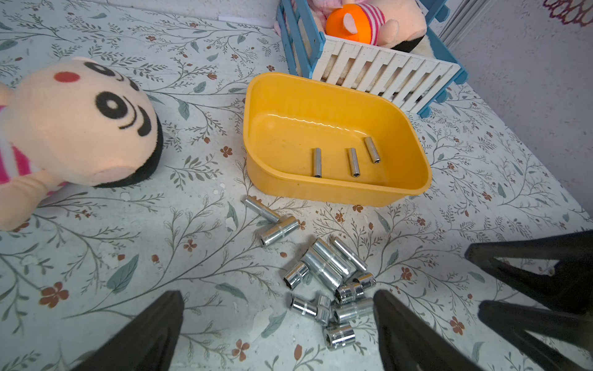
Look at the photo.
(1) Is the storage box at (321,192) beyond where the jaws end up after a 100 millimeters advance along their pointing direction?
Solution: yes
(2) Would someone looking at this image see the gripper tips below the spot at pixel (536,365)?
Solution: no
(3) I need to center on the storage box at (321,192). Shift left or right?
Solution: right
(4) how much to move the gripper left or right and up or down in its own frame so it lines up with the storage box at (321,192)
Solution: 45 millimeters right; 29 millimeters down
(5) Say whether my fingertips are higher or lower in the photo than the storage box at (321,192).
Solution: lower
